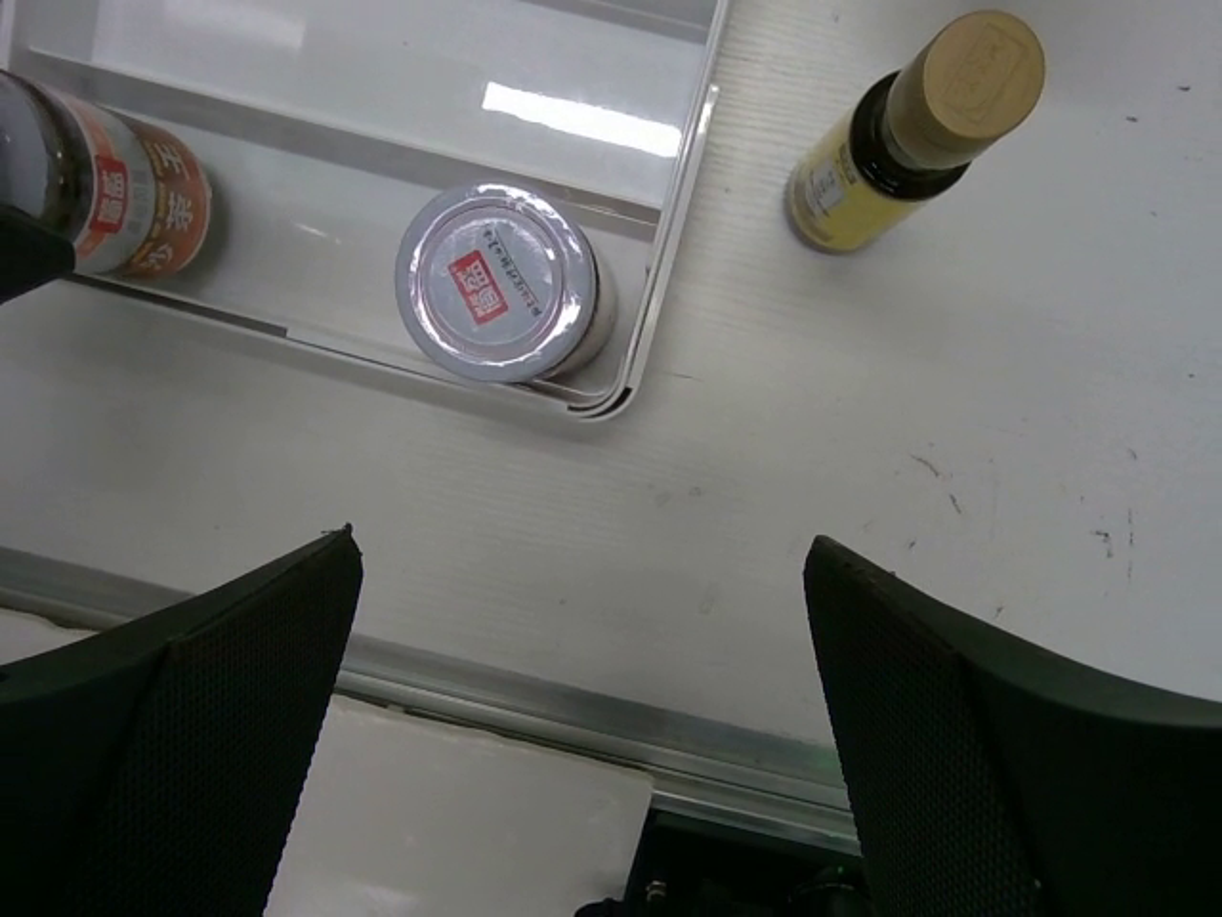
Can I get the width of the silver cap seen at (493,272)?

6.1 centimeters

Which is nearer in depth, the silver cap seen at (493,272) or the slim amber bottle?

The slim amber bottle

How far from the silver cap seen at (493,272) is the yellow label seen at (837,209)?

12.1 centimeters

